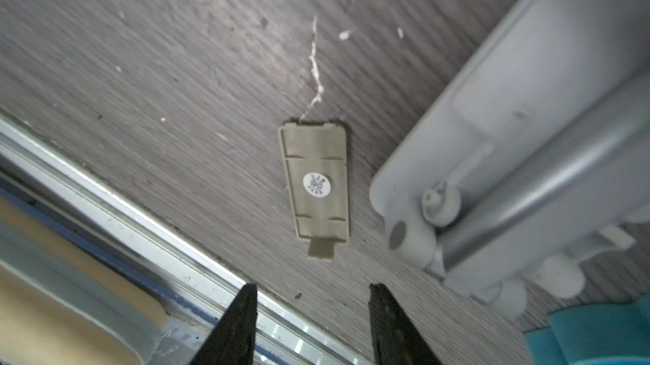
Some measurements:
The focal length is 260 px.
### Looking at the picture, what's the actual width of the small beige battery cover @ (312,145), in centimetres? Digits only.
2.4

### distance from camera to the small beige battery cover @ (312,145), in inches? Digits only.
3.8

